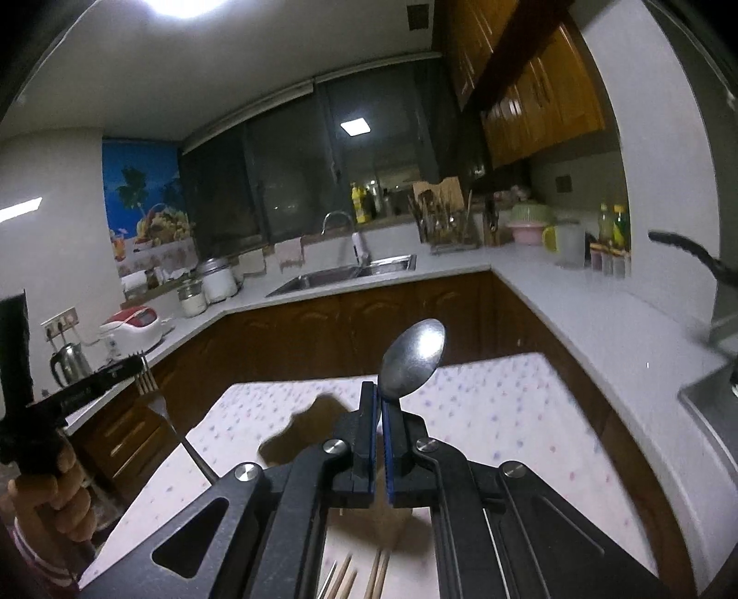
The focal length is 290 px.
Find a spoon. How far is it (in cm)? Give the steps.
Pixel: (411, 361)
Edges: (379, 391), (443, 327)
Size in the image = sqrt((443 - 379)**2 + (391 - 327)**2) = 91 px
Physical size ~ 3.6 cm
Depth = focal length * physical size / size in the image = 290 * 3.6 / 91 = 11.5 cm
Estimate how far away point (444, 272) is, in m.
1.203
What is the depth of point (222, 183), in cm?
189.8
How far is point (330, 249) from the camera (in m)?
1.790
